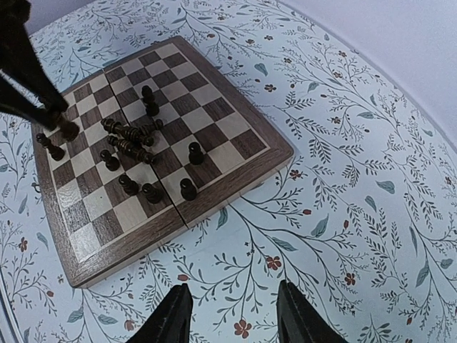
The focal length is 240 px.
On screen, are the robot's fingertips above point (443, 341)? yes
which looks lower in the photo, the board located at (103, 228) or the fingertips the fingertips
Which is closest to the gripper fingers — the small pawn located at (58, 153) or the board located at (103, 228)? the board
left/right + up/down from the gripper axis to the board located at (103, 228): left by 13.0 cm, then down by 6.2 cm
